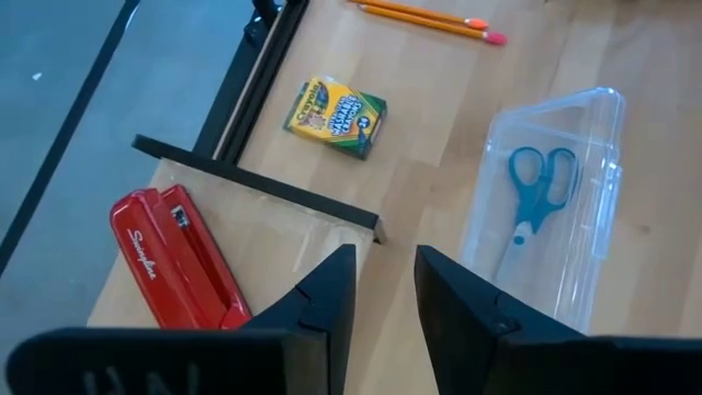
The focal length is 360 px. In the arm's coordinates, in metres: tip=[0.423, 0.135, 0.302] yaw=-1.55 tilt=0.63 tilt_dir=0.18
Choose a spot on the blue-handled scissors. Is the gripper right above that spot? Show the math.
Blue-handled scissors: pixel (534, 203)
Going straight down, the gripper lands at: (395, 288)
Error right in the image ~ 0.160 m
Error up in the image ~ 0.092 m
Image right, in the arm's axes = (cos(yaw), sin(yaw)) = (cos(-1.55), sin(-1.55)) = (0.021, -1.000)
Image up, in the arm's axes = (-sin(yaw), cos(yaw)) = (1.000, 0.021)
Move = error right * image right + error up * image up = 0.160 * (0.021, -1.000) + 0.092 * (1.000, 0.021) = (0.095, -0.158) m
New position = tip + move = (0.423, 0.135) + (0.095, -0.158) = (0.518, -0.023) m
Distance to move = sqrt(0.095**2 + (-0.158)**2) = 0.184 m
Lined up (within 0.02 m)? 0.184 >= 0.02, so no
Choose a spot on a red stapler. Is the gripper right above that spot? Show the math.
Red stapler: pixel (176, 258)
Going straight down, the gripper lands at: (395, 288)
Error right in the image ~ -0.141 m
Error up in the image ~ 0.015 m
Image right, in the arm's axes = (cos(yaw), sin(yaw)) = (cos(-1.55), sin(-1.55)) = (0.021, -1.000)
Image up, in the arm's axes = (-sin(yaw), cos(yaw)) = (1.000, 0.021)
Move = error right * image right + error up * image up = -0.141 * (0.021, -1.000) + 0.015 * (1.000, 0.021) = (0.012, 0.141) m
New position = tip + move = (0.423, 0.135) + (0.012, 0.141) = (0.435, 0.276) m
Distance to move = sqrt(0.012**2 + 0.141**2) = 0.142 m
Lined up (within 0.02 m)? 0.142 >= 0.02, so no
